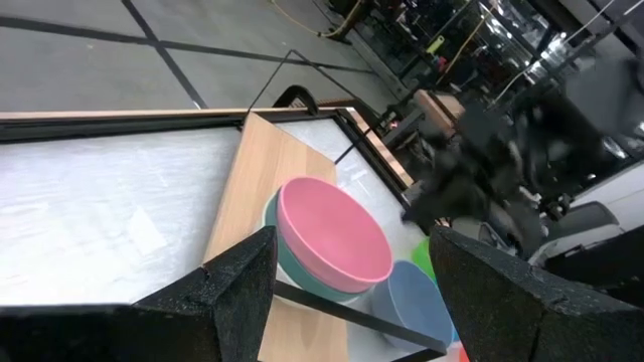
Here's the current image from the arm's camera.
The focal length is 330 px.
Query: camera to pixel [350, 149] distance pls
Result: 32.8 in from the camera.
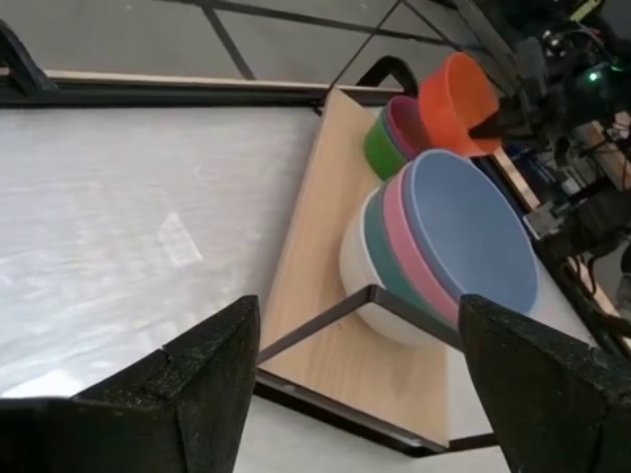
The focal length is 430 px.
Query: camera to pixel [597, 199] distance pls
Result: 28.3 in from the camera.
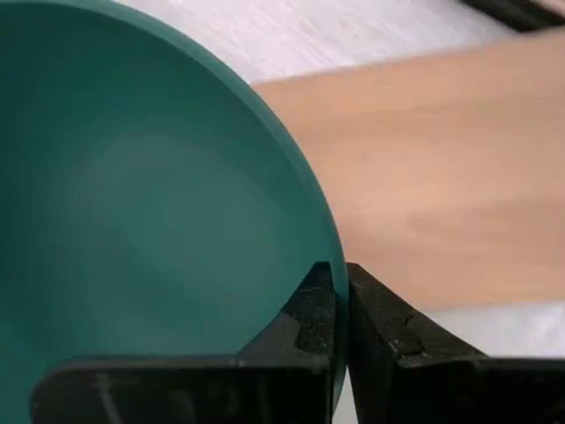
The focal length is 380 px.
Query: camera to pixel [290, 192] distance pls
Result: 4.6 in from the camera.
